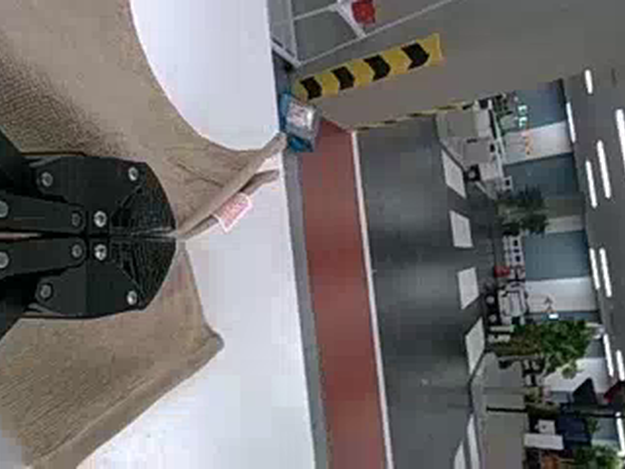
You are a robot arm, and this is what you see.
Euclidean the surface at 245,127–the surface at 51,88: 21 cm
measured depth of the surface at 51,88: 27 cm
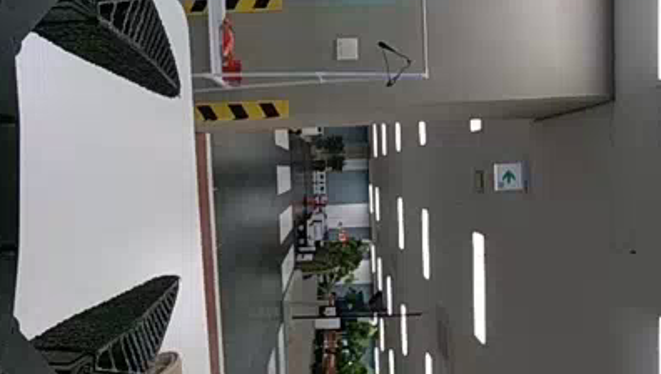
Euclidean the surface at 593,96–the surface at 416,25: 109 cm
measured depth of the surface at 416,25: 211 cm
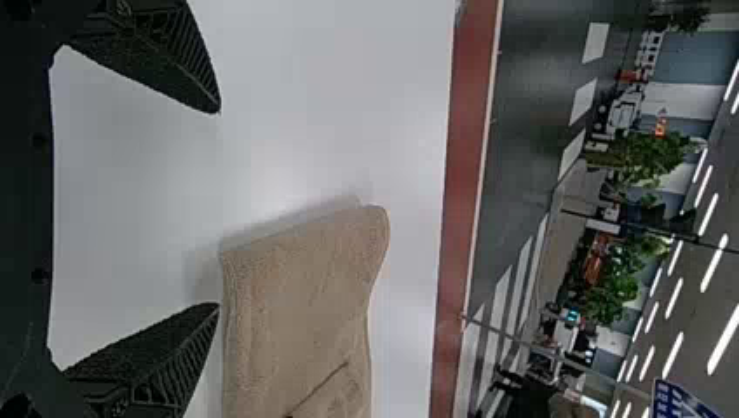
Euclidean the surface at 223,25–the surface at 488,72: 290 cm
measured depth of the surface at 223,25: 25 cm
